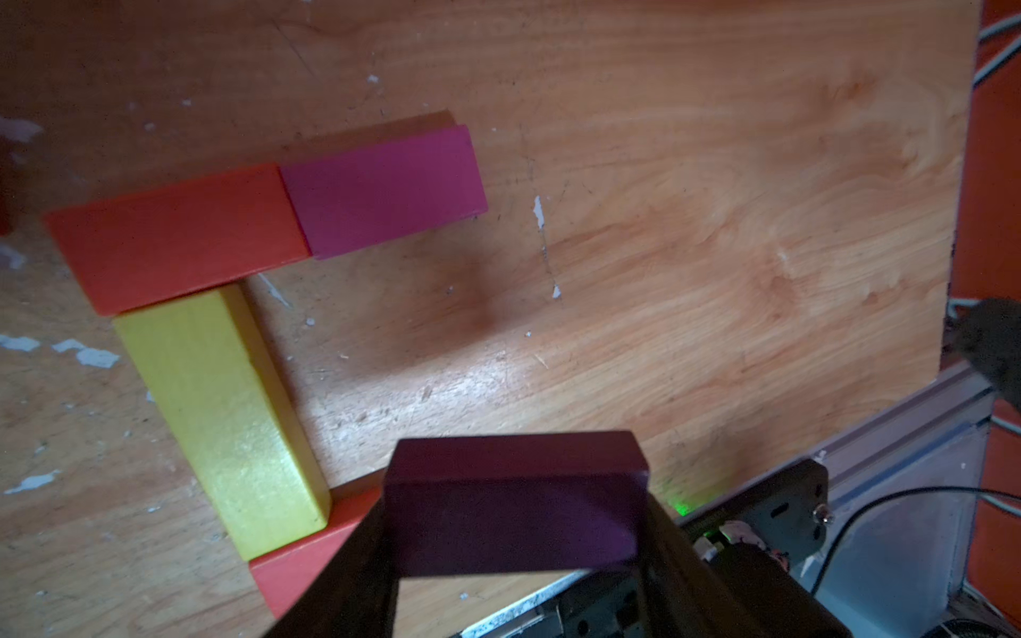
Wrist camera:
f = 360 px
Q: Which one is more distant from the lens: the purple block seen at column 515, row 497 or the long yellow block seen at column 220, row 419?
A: long yellow block
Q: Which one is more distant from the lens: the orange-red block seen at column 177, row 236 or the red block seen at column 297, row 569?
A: red block
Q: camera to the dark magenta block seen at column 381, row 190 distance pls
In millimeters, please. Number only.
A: 118
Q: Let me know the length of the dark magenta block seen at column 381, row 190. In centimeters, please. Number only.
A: 6.0
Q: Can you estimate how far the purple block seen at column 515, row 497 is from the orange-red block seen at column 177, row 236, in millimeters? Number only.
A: 118
